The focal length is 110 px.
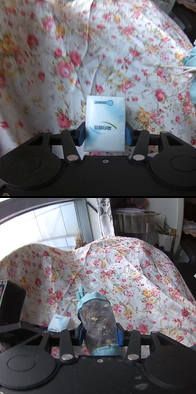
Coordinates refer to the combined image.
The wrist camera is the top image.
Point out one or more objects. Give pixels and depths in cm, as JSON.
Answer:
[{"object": "floral cloth", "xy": [60, 60], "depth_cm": 16.7}]

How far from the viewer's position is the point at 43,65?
5.94 inches

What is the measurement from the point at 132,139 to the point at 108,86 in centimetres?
11.0

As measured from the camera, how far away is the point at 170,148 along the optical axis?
0.059 m

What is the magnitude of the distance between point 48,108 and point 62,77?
5.3 cm

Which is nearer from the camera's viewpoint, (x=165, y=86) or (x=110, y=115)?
(x=110, y=115)

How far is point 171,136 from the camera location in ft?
0.248

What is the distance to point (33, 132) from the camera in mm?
122

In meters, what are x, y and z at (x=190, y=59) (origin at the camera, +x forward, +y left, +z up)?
(0.068, -0.079, 0.034)

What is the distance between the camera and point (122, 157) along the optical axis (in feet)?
0.203

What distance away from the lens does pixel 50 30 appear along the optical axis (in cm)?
15.5

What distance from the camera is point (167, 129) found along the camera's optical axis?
6.40 inches

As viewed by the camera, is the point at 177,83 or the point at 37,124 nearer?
the point at 37,124

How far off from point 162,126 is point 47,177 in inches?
7.22

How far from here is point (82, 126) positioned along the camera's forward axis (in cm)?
11.9

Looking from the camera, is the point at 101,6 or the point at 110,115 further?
the point at 101,6

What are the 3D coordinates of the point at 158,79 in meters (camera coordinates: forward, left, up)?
(0.198, -0.120, 0.038)
